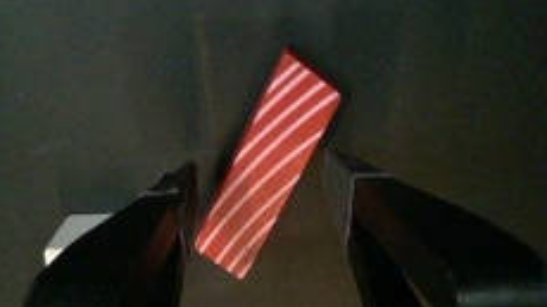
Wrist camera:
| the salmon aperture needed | 2.4 cm |
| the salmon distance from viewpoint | 13.8 cm |
